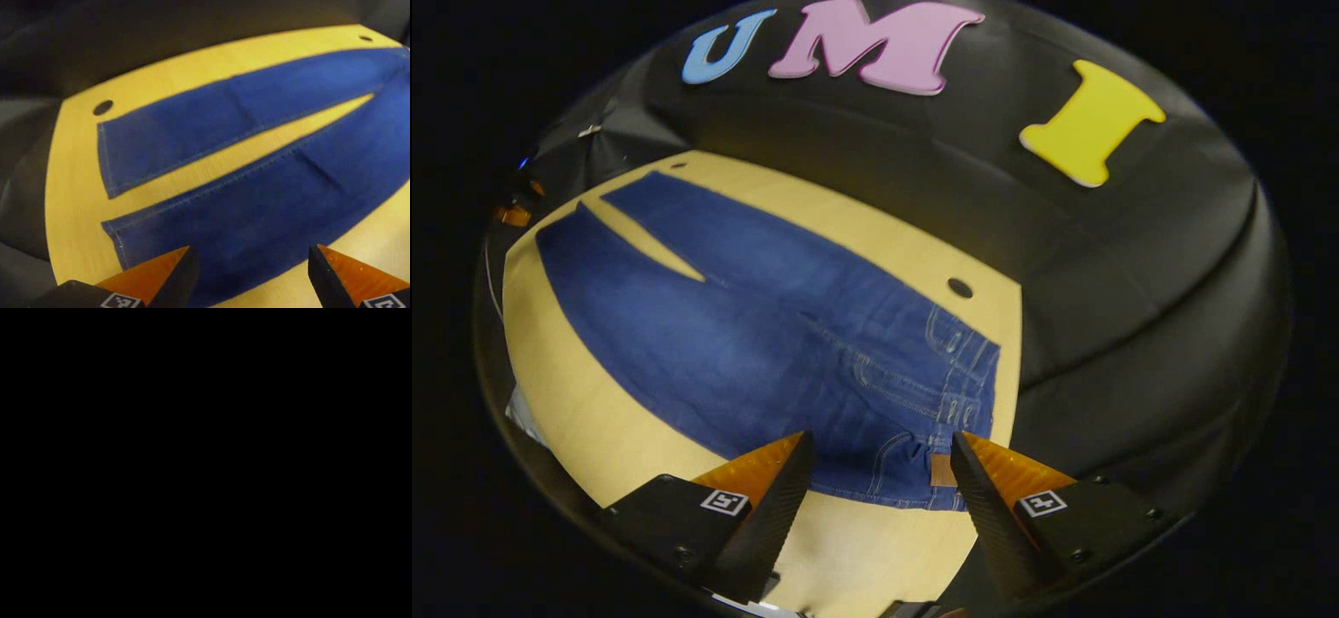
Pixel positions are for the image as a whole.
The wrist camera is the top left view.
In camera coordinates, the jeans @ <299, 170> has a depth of 31.3 centimeters.
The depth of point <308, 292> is 20.1 centimeters.
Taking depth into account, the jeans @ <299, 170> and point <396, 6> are 97.0 centimeters apart.
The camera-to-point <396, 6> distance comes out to 50.5 centimeters.
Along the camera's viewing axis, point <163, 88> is 52.5 centimeters out.
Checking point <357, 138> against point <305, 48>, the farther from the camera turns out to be point <305, 48>.
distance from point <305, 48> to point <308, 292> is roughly 65.1 centimeters
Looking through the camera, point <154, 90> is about 52.6 centimeters away.
